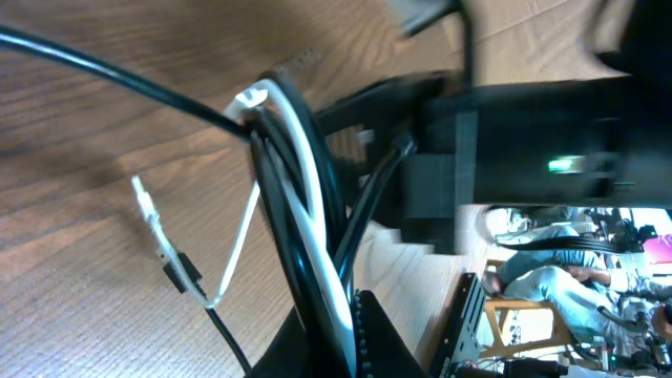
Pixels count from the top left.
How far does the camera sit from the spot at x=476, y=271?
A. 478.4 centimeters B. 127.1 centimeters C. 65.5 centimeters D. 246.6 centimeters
C
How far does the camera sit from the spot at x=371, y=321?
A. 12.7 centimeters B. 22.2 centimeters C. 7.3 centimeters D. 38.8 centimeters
C
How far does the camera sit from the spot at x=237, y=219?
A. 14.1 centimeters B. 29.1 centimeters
B
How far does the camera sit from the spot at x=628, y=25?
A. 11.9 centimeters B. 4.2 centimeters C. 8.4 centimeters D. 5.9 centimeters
A
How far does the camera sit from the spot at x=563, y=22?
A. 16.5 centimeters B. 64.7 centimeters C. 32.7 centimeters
B
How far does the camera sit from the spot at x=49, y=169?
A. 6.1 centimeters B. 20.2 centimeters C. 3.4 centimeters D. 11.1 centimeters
B
